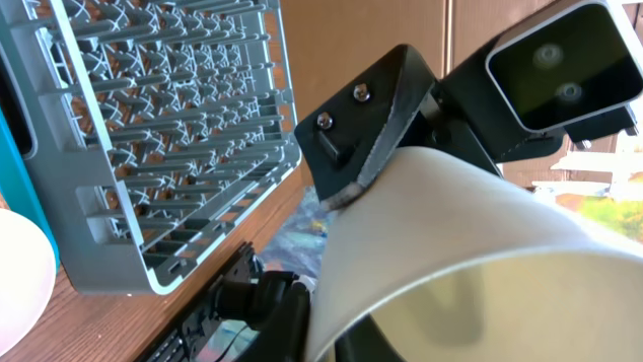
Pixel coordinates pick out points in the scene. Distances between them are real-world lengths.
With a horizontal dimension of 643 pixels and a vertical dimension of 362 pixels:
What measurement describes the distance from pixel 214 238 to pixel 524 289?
0.41 meters

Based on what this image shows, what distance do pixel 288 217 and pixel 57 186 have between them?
61.8 centimetres

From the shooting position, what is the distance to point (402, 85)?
0.12 m

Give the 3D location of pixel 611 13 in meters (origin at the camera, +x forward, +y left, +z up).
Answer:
(0.116, -0.103, 0.059)

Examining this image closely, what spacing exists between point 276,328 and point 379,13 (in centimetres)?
90.4

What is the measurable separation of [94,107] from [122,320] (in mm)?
275

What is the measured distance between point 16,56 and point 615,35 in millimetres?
388

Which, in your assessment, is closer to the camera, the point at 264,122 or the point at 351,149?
the point at 351,149

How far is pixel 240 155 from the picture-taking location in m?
0.62

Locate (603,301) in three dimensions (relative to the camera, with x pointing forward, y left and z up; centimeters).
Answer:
(8.8, -7.6, -3.3)

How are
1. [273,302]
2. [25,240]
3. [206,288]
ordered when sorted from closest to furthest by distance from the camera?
[25,240] < [273,302] < [206,288]

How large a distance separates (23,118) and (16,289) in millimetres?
148

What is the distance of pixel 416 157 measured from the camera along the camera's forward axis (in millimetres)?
105

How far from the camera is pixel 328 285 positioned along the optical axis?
72mm

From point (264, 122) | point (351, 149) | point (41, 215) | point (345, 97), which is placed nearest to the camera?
point (351, 149)

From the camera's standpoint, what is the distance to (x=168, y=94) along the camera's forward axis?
47.9cm

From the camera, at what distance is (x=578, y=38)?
123 millimetres

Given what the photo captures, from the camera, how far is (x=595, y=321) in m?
0.09

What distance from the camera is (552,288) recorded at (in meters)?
0.10

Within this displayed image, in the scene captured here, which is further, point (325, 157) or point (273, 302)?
point (273, 302)

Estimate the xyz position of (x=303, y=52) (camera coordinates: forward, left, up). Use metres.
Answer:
(0.903, 0.049, 0.353)

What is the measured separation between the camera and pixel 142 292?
1.117 ft

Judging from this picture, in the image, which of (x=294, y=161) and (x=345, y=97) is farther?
(x=294, y=161)
